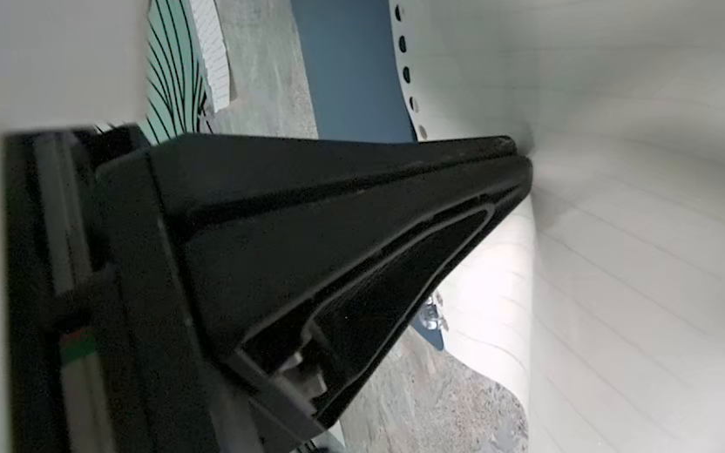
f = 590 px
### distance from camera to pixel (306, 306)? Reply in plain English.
The z-distance from the camera to pixel (306, 306) is 0.131 m.

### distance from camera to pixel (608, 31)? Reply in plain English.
The z-distance from the camera to pixel (608, 31) is 0.109 m.

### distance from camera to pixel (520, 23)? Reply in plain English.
The z-distance from the camera to pixel (520, 23) is 0.138 m.

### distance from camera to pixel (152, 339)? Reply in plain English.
The z-distance from the camera to pixel (152, 339) is 0.120 m.

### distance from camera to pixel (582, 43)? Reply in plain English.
The z-distance from the camera to pixel (582, 43) is 0.118 m.

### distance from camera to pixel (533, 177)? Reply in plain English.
The z-distance from the camera to pixel (533, 177) is 0.152 m.

